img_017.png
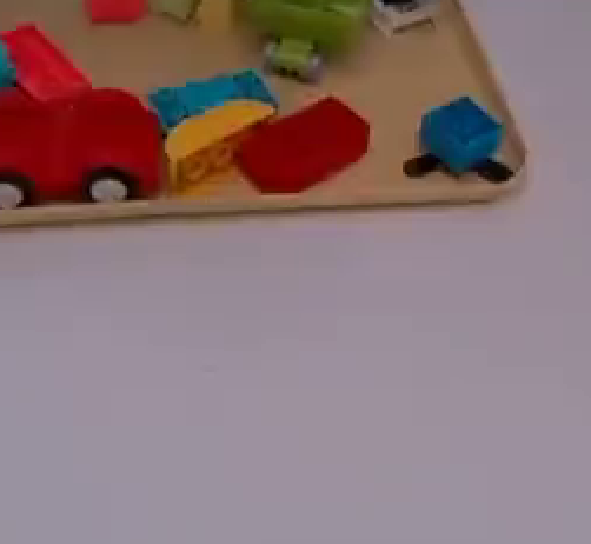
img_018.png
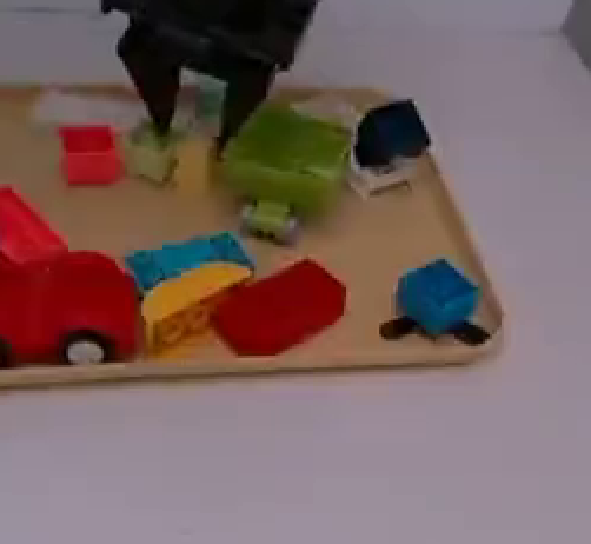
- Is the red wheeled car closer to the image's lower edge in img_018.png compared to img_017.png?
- Yes
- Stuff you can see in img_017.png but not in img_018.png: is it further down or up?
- Down
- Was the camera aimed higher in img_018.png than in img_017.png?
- Yes
